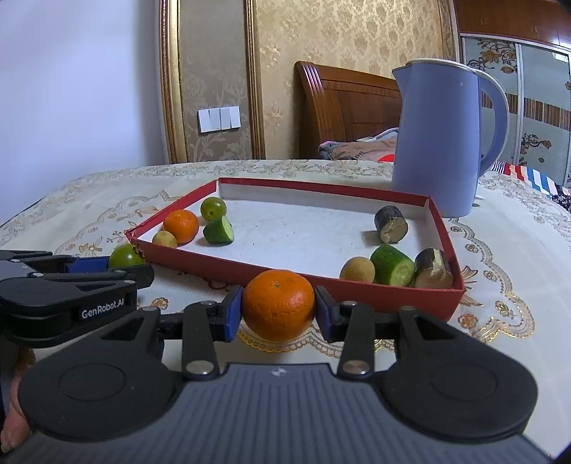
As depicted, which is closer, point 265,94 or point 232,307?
point 232,307

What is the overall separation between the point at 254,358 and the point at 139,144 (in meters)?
0.992

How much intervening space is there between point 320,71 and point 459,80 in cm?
104.1

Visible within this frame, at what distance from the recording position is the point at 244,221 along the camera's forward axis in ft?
1.126

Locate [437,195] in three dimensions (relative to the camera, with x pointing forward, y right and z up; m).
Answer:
(0.339, 0.233, 0.046)

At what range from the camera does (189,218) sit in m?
0.294

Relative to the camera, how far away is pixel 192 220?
29.5 centimetres

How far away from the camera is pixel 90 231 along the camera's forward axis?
0.339 metres

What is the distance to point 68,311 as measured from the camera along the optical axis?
3.40 inches

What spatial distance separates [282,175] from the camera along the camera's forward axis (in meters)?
0.527

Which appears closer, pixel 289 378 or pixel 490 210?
pixel 289 378

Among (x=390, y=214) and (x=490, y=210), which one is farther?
(x=490, y=210)

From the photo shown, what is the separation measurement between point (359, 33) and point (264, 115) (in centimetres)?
89.1

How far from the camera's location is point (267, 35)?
970mm

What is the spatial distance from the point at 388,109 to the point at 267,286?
1672 millimetres

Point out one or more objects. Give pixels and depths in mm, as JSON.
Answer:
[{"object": "cucumber chunk", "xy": [393, 264], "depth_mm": 198}]

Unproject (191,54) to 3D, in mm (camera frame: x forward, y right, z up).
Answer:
(801, -327, 644)

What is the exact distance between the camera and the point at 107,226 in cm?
35.5
